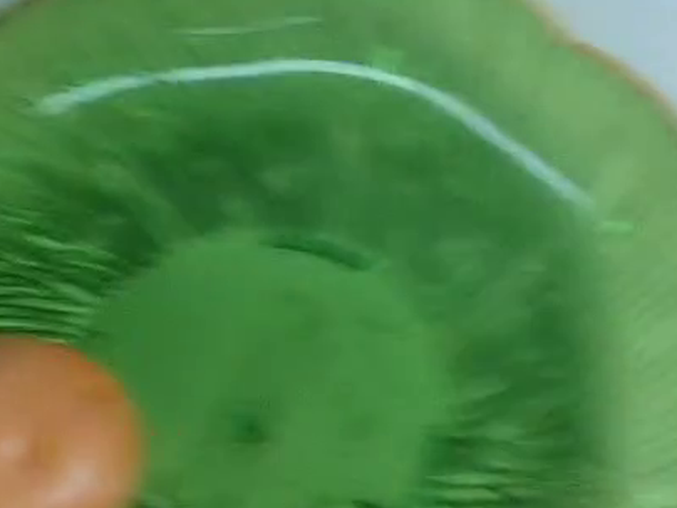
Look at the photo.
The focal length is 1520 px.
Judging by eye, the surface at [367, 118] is 40 cm from the camera.
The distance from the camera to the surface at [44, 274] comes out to 40 cm.
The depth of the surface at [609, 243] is 38 cm.
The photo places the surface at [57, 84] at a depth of 39 cm.
